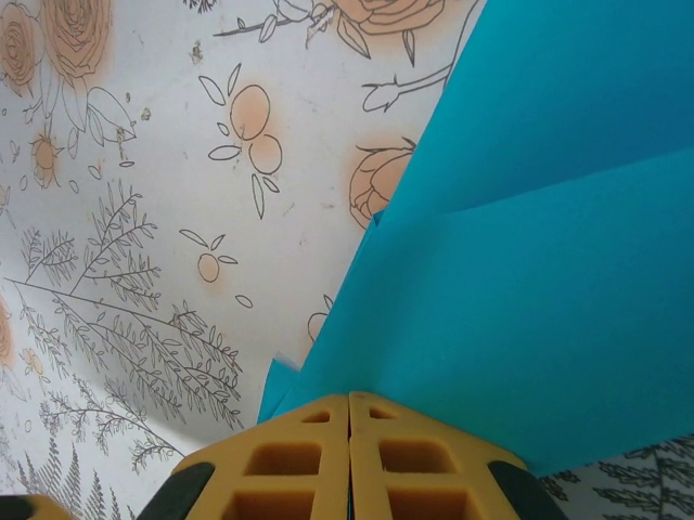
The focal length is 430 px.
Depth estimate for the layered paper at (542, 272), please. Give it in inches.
Looks like 2.5 in.

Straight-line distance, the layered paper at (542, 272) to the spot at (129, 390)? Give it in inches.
The distance is about 5.7 in.

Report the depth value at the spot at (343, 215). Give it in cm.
Its depth is about 8.7 cm.

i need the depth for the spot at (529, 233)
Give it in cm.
6.4 cm, roughly.

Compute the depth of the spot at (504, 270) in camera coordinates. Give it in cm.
Maybe 6.7 cm.

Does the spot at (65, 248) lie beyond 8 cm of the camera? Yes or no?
yes

